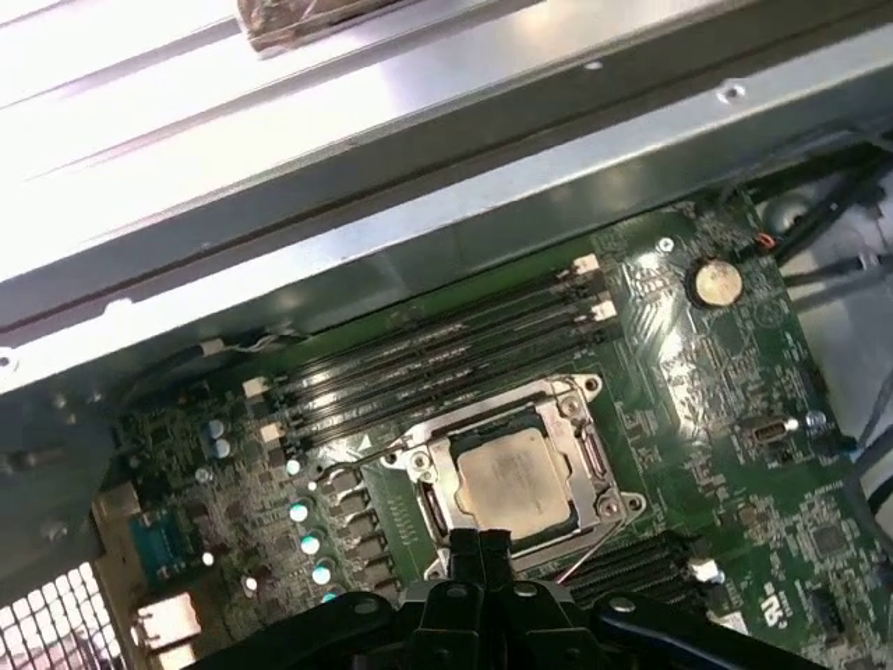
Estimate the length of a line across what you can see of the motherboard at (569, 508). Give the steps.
True size ≈ 28.7 cm
Edge pixels: (212, 637), (832, 415)
Size in pixels = √((832 − 212)² + (637 − 415)²) = 659 px
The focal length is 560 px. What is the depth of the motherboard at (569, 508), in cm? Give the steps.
Distance from the camera = focal length × true size / size in pixels = 560 × 28.7 / 659 = 24.4 cm
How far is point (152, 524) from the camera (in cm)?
24.2
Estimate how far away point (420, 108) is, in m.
0.276
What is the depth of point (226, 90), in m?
0.276
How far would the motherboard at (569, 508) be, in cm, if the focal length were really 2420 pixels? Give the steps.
Distance from the camera = focal length × true size / size in pixels = 2420 × 28.7 / 659 = 105.4 cm
